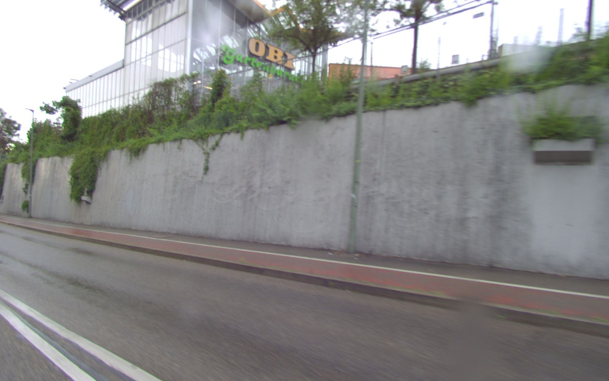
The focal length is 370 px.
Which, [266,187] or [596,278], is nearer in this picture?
[596,278]

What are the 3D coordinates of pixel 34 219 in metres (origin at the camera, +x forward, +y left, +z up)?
(27.17, 20.63, -2.14)

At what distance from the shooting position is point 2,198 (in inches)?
1550

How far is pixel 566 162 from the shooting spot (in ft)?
22.5

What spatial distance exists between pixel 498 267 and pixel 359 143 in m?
4.01

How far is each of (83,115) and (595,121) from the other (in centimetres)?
2853

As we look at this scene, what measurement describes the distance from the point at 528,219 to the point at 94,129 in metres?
23.7

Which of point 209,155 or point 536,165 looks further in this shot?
point 209,155

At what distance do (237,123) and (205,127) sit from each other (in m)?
1.63

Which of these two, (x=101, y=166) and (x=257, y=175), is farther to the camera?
(x=101, y=166)

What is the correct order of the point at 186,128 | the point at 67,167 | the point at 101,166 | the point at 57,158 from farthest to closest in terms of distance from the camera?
the point at 57,158 → the point at 67,167 → the point at 101,166 → the point at 186,128

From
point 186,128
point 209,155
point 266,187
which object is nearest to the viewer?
point 266,187

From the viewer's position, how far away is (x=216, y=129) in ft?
44.6

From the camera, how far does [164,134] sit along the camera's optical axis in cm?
1648

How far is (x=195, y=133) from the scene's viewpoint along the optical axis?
13.8 m

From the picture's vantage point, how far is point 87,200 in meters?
19.5

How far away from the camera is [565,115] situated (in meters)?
6.82

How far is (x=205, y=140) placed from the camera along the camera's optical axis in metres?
13.5

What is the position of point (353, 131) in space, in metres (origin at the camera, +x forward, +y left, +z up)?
(9.56, -1.21, 1.45)

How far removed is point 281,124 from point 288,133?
49 cm

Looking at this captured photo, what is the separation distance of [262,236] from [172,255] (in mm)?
4975

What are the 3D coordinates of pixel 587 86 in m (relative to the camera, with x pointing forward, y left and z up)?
(6.79, -4.85, 1.74)

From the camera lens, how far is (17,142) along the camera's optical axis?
141ft
